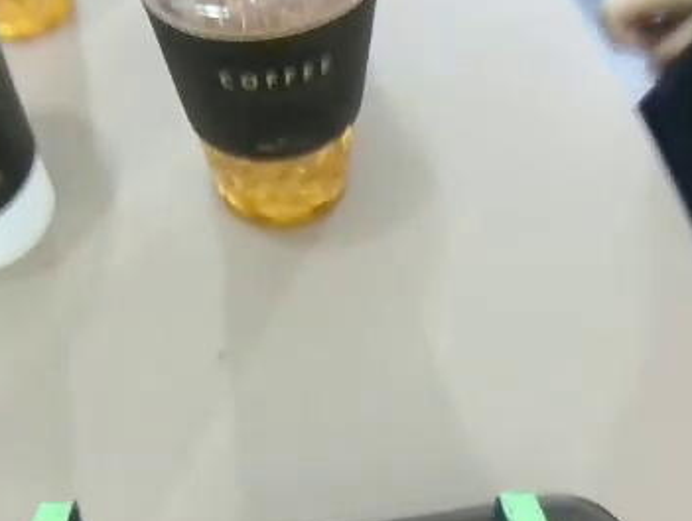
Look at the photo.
Input: what depth is the spot at <231, 486> at
No need to be exact. Tell me briefly.
Output: Around 0.23 m.
Input: How far back from the lens is the spot at <616, 237>? No need to be exact. Answer in a sentence.
Output: It's about 0.29 m away.
Input: Depth reading at the spot at <62, 200>? No need to be exact. Tell me briefly.
Output: About 0.30 m.
Input: Tell me by how much the spot at <6, 273> is farther from the camera than the spot at <385, 446>. No need to be exact. Answer in a sentence.
Output: The spot at <6, 273> is 0.04 m farther back.
Input: Please determine how far apart the spot at <320, 231> and the spot at <616, 237> are. No need to be exact. Answer in a sentence.
Output: I get 0.13 m.
Input: What distance separates the spot at <85, 243> from the camera? No need to be exact. Tell me briefly.
Output: Approximately 0.29 m.
